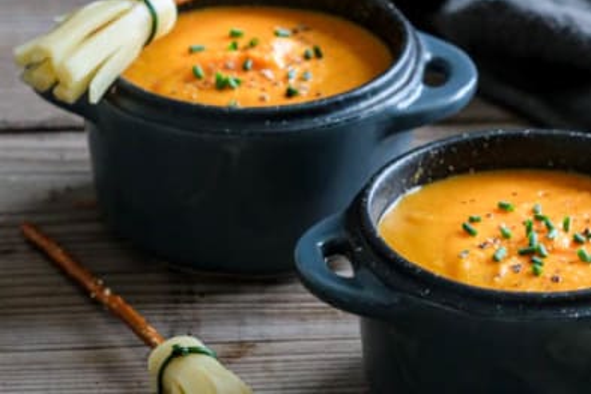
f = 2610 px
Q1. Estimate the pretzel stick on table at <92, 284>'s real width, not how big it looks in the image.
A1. 0.5 centimetres

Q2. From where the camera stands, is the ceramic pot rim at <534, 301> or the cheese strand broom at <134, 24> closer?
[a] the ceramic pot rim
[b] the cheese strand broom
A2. a

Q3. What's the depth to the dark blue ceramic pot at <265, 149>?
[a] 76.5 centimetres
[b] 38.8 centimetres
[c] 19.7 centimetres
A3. a

